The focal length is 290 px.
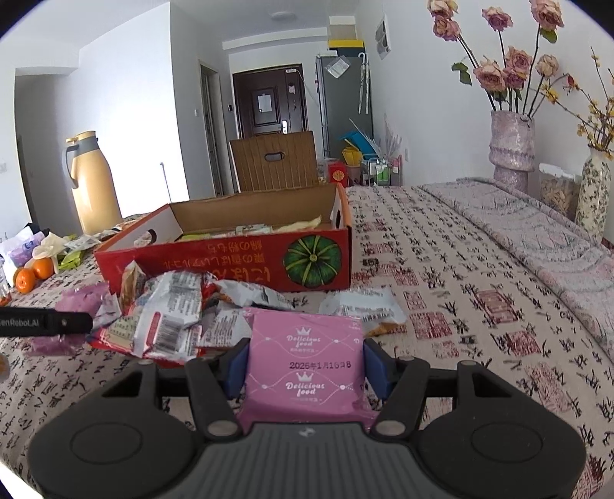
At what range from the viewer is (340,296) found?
0.248 metres

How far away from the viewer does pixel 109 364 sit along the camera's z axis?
21.5 cm

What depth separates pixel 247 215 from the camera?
0.492 m

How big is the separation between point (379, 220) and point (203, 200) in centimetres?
31.7

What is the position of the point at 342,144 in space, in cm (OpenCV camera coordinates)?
(35.8, -141.1, 278.2)

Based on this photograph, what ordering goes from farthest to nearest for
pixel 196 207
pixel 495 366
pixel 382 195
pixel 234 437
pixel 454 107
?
1. pixel 454 107
2. pixel 382 195
3. pixel 196 207
4. pixel 495 366
5. pixel 234 437

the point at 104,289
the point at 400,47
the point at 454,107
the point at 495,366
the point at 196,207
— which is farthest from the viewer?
the point at 400,47

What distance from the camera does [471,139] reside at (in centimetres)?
90.9

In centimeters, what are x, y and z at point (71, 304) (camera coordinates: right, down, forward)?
(-21.7, 2.5, 19.5)

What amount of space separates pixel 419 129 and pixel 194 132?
2446 mm

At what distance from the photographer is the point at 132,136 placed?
7.560ft

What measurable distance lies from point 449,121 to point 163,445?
1.437 metres

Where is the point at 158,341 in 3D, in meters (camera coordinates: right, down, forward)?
(-0.111, 0.047, 0.188)

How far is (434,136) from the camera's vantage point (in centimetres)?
126.3

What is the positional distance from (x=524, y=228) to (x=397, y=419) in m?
0.516

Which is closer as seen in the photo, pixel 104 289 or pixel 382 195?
pixel 104 289

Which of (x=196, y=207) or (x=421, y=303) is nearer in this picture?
(x=421, y=303)

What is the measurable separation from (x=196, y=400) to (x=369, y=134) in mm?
3188

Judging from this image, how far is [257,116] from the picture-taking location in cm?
415.4

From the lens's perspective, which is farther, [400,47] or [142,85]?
[142,85]

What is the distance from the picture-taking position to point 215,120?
11.476 ft

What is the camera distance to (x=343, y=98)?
259.4cm

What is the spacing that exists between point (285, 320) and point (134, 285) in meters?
0.182
